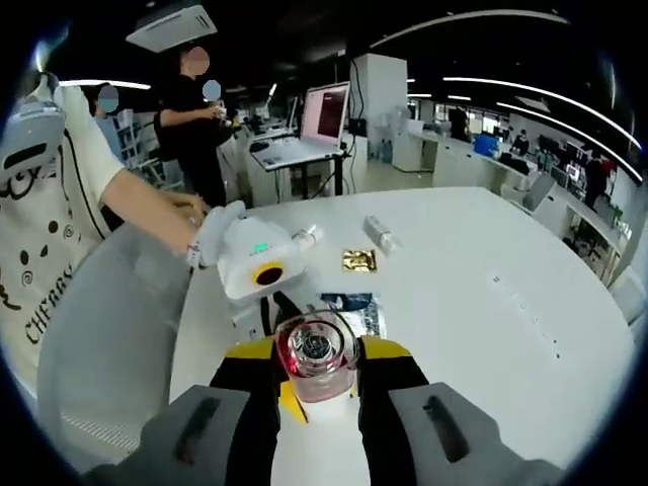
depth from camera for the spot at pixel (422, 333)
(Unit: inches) about 10.4 inches
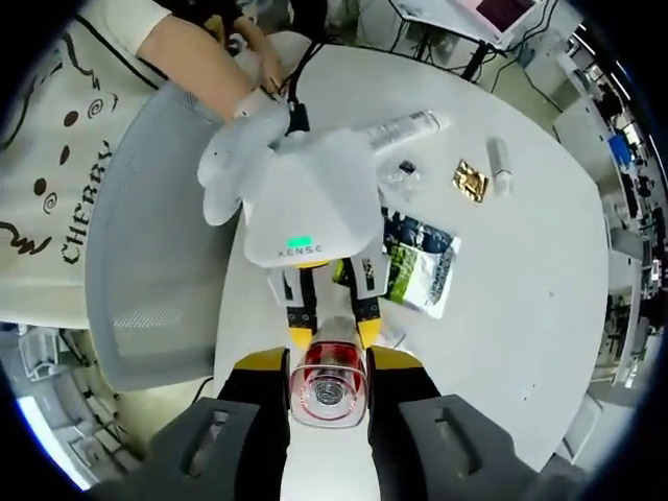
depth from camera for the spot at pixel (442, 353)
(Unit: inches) about 10.4 inches
